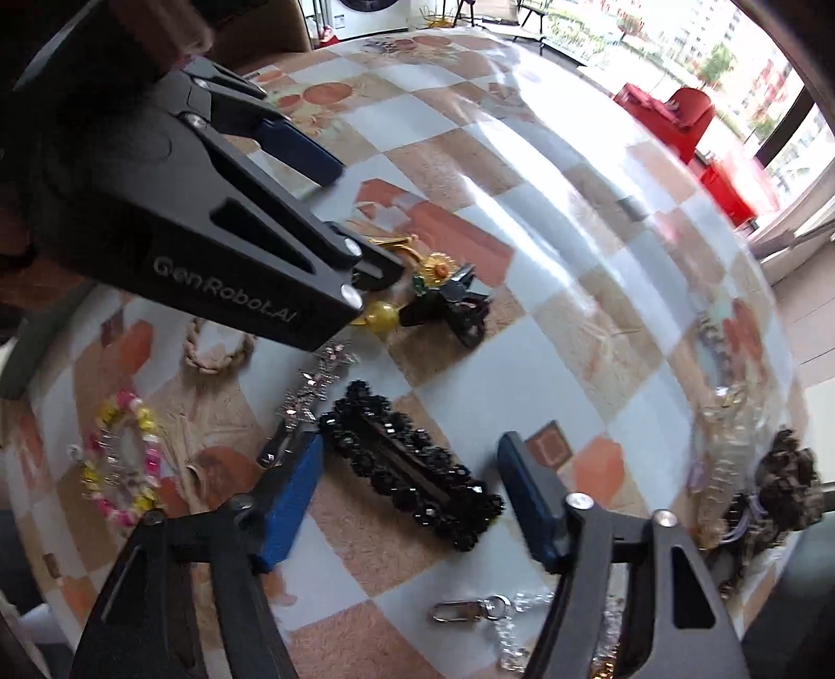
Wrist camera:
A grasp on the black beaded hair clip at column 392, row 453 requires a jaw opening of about 2.7 centimetres.
